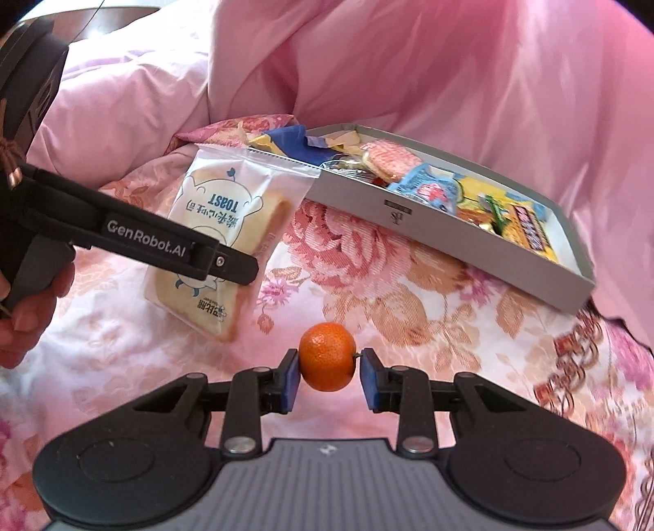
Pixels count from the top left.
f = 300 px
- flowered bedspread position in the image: x=409, y=294
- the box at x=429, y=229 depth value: 22.5 centimeters
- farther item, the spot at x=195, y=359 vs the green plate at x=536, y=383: No green plate in this image
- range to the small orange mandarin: 12.7 centimeters
